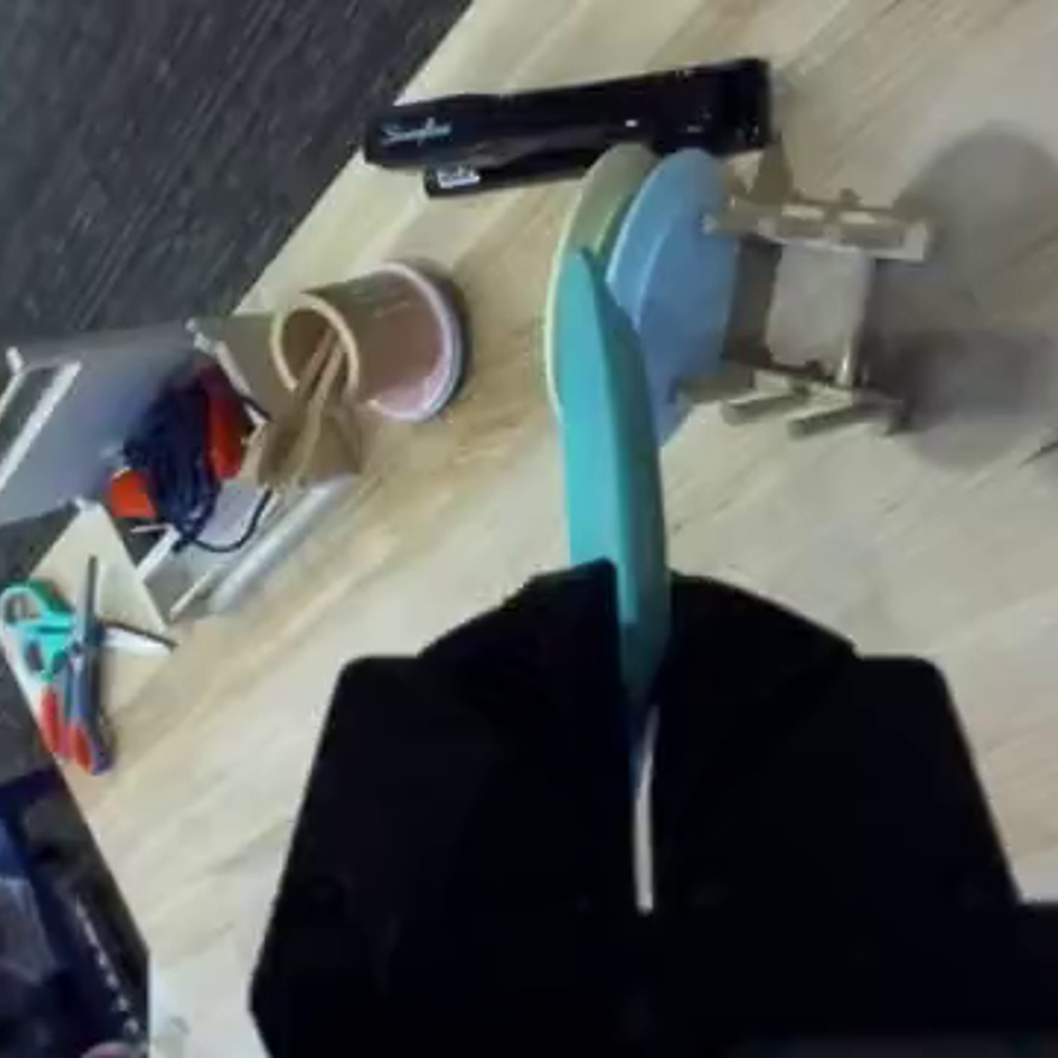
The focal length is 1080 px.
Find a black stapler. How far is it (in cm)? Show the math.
Location: (571, 124)
Opposite edges: (362, 157), (771, 106)
Size in the image = sqrt((771 - 362)^2 + (157 - 106)^2) = 412 px
True size: about 18.1 cm
Distance from the camera = focal length * true size / size in the image = 1080 * 18.1 / 412 = 47.4 cm
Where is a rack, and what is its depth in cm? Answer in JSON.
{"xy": [818, 295], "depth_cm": 43.8}
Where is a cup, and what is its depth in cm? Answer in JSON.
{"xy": [374, 348], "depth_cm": 50.6}
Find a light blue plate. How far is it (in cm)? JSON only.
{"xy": [677, 251], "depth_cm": 37.4}
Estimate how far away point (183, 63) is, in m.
2.109
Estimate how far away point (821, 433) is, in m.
0.449
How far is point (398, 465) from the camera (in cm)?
59.5
